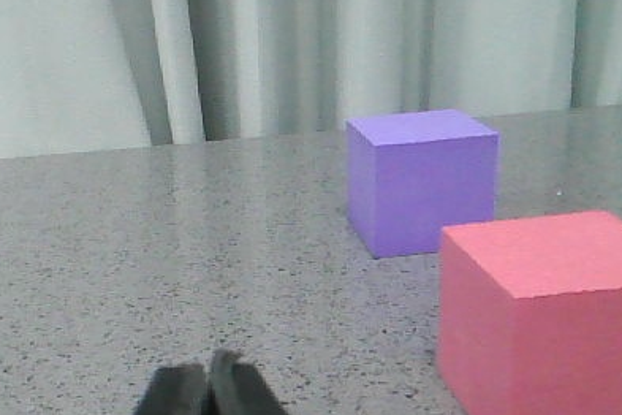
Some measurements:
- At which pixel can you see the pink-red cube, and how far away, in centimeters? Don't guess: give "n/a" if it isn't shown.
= (570, 336), 22.5 cm
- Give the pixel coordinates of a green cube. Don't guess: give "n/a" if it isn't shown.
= n/a
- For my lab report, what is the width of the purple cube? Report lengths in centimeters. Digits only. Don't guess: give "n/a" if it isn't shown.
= 7.9
